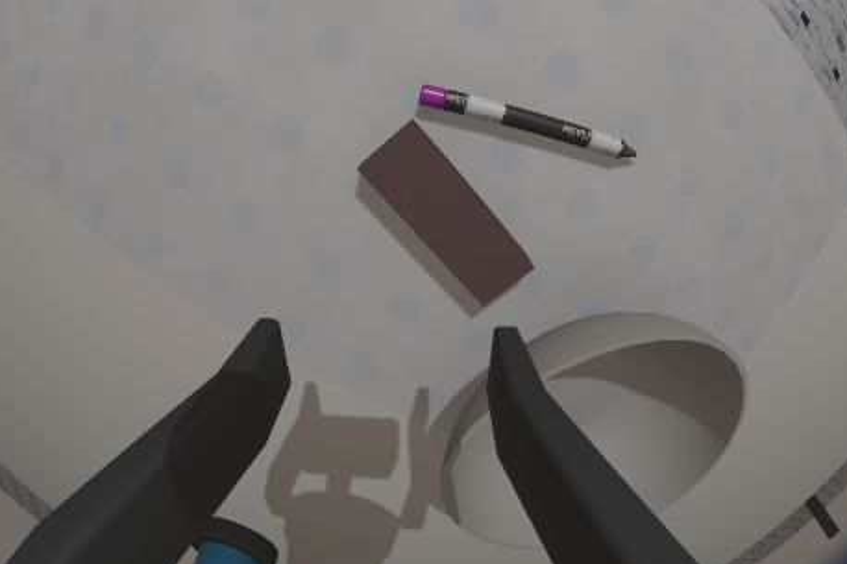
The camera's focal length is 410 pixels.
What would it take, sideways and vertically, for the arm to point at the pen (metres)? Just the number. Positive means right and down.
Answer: [0.049, -0.052]
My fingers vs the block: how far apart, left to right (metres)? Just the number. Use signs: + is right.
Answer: 0.018
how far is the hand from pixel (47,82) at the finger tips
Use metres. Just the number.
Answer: 0.247
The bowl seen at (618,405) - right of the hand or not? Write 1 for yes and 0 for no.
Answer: 1
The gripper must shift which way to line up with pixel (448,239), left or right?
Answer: right
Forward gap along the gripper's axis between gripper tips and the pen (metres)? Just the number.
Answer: 0.083
